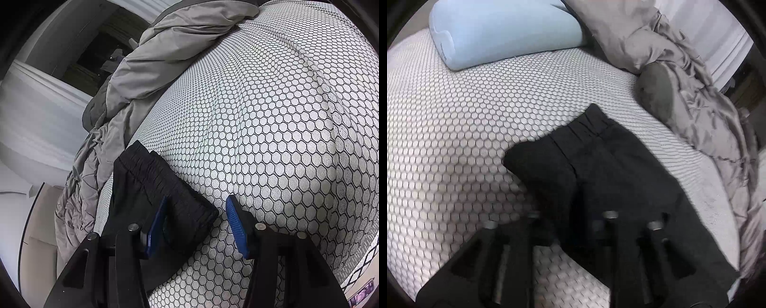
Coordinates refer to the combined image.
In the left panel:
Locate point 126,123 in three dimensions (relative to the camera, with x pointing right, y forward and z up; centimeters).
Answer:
(-26.0, 51.0, 15.3)

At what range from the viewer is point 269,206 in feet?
0.32

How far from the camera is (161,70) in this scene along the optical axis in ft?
1.17

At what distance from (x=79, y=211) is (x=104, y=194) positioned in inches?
15.51

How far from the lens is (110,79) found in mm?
607

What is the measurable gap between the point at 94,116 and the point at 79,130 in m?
1.12

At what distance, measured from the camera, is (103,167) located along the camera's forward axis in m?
0.61

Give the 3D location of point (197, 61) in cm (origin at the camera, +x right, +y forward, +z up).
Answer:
(1.0, 32.8, 27.9)

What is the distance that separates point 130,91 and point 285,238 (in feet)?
1.76

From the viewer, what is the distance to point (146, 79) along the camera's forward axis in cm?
38.0

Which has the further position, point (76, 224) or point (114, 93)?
point (76, 224)

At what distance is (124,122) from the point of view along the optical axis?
50.4 centimetres

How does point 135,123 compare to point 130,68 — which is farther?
point 135,123

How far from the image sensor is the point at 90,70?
2.13 meters

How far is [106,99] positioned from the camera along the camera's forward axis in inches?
20.04

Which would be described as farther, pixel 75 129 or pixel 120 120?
pixel 75 129

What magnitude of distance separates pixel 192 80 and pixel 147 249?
1.079 ft
